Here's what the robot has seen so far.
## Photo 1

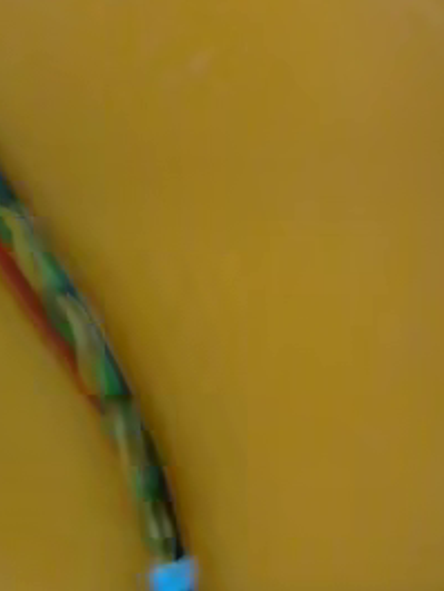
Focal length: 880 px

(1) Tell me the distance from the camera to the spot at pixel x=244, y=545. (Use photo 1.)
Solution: 3.8in
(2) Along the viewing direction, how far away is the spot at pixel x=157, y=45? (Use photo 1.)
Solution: 3.1in
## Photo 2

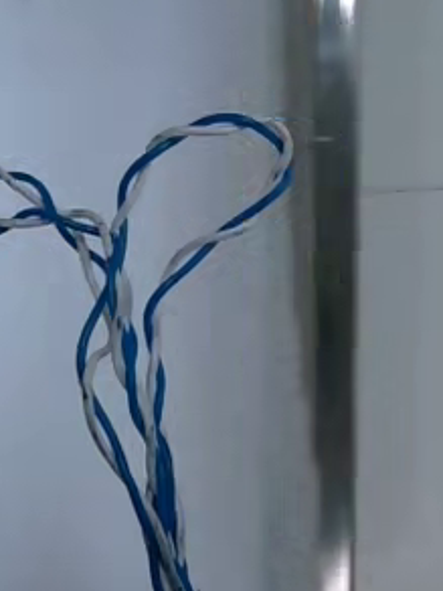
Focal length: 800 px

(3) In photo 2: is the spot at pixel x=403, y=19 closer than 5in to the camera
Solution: no
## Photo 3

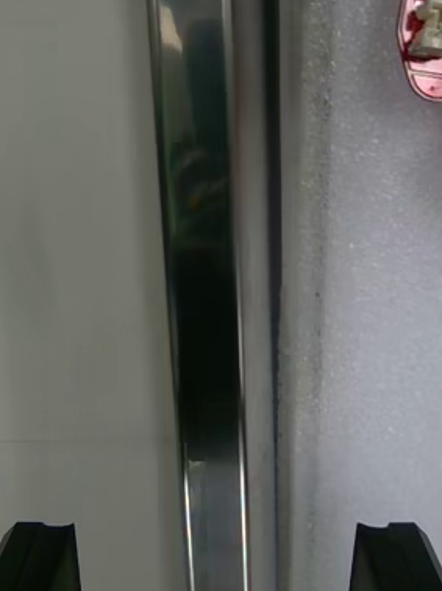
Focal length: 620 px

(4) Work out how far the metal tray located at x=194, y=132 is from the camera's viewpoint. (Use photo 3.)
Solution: 3.5in
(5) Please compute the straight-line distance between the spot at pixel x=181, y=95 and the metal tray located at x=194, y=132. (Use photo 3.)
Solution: 0.2in
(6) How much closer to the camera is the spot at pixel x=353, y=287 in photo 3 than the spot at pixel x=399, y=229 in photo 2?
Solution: 5.0in
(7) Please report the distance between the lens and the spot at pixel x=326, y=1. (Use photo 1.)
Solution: 3.0in
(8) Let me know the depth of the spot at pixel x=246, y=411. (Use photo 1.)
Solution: 3.6in
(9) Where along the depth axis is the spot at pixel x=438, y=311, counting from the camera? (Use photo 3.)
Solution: 4.8in
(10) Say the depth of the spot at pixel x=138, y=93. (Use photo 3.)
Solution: 4.5in
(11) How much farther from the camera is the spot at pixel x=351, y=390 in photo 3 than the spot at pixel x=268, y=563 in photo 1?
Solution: 1.3in
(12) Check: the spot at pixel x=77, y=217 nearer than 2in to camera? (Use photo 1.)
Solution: no
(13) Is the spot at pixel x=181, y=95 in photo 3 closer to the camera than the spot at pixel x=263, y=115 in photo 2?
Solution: yes
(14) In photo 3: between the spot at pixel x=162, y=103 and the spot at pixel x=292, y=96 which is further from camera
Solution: the spot at pixel x=292, y=96
